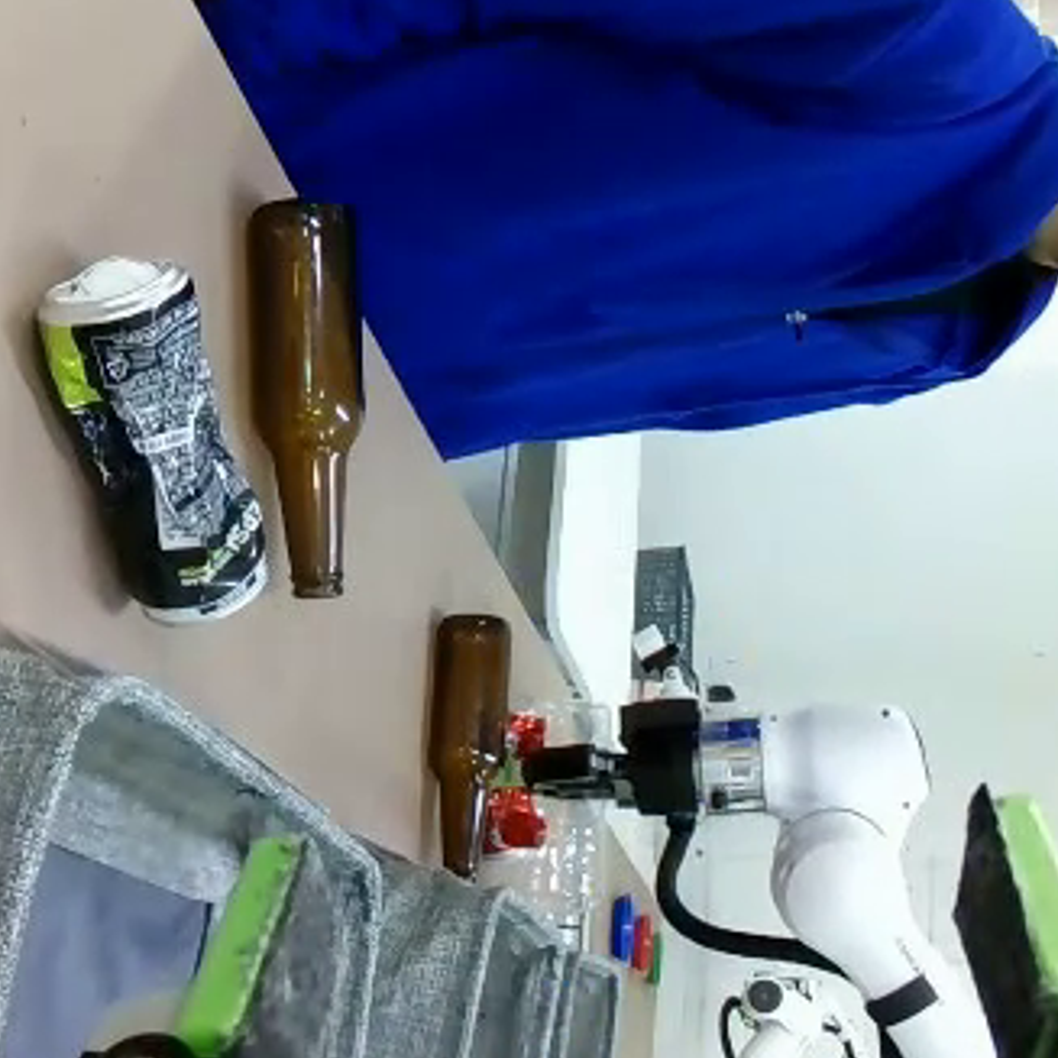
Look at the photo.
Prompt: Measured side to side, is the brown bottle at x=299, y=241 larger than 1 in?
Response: yes

